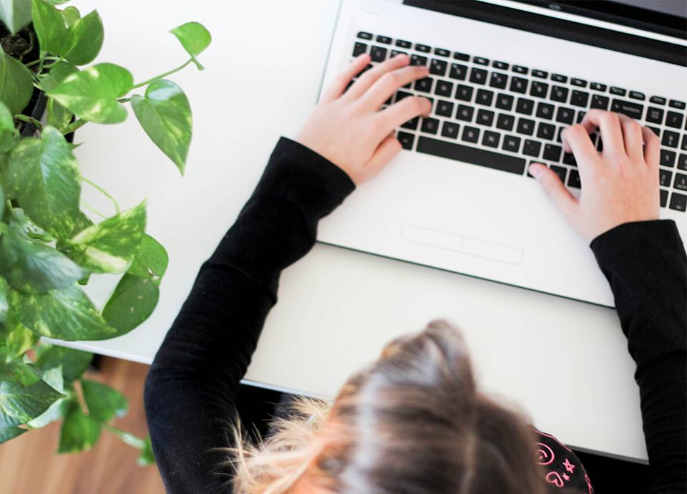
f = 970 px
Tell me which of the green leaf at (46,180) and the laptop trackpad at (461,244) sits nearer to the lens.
green leaf
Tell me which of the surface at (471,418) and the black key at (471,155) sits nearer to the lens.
surface at (471,418)
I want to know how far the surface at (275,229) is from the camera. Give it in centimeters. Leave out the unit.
86.1
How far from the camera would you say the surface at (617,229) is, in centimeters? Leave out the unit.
87.8
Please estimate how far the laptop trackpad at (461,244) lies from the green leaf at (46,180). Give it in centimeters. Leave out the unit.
38.0
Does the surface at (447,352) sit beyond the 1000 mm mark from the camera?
No.
